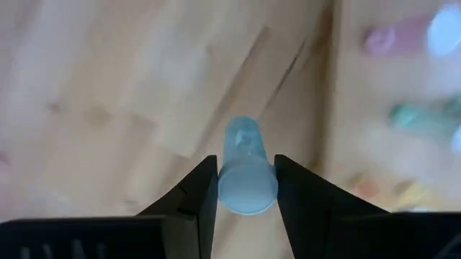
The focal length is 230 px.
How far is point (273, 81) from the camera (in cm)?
23.9
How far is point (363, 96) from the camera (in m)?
0.208
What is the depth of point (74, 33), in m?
0.204
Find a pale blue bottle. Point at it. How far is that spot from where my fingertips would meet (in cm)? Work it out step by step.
Where the fingertips would meet: pixel (251, 166), depth: about 10.9 cm
Pale blue bottle: pixel (245, 169), depth: about 9.3 cm
Forward = object depth - fingertip depth = 9.3 - 10.9 = -1.6 cm
Right of the fingertips: about -0.4 cm
Down from the fingertips: about -0.2 cm
Distance = sqrt(forward^2 + right^2 + down^2) = sqrt((-1.6)^2 + (-0.4)^2 + (-0.2)^2) = 1.7 cm
